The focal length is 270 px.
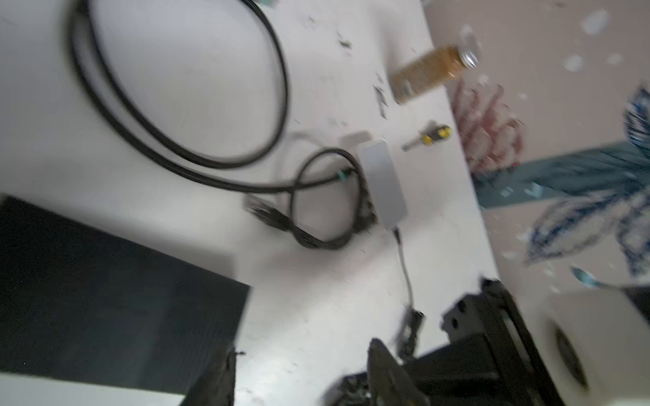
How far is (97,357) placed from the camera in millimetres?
127

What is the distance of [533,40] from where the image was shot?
0.57 metres

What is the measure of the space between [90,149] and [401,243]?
1.137 feet

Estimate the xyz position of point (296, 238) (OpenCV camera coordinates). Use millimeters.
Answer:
(-27, 30, 245)

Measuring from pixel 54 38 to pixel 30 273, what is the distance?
135 millimetres

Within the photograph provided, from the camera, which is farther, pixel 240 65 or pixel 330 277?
pixel 330 277

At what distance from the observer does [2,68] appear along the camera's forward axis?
0.434 feet

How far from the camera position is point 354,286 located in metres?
0.31

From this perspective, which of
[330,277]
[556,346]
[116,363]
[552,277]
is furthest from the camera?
[552,277]

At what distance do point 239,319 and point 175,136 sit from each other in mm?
133

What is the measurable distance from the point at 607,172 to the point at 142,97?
2.464 feet

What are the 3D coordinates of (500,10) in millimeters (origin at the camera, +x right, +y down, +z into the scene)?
(360, -373, 589)

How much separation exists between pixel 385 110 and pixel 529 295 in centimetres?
58.4

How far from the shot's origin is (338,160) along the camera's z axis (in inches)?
12.77

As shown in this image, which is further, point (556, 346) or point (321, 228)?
point (321, 228)

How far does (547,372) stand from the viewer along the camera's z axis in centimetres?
15.1

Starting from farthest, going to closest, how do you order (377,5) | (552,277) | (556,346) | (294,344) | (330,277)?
(552,277), (377,5), (330,277), (294,344), (556,346)

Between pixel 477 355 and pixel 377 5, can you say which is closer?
pixel 477 355

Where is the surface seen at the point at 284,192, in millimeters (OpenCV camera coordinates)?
(-39, -10, 254)

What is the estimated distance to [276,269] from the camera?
24.1 centimetres

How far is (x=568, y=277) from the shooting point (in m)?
0.64

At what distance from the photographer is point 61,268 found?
0.397ft

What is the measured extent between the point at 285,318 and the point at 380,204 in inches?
6.56
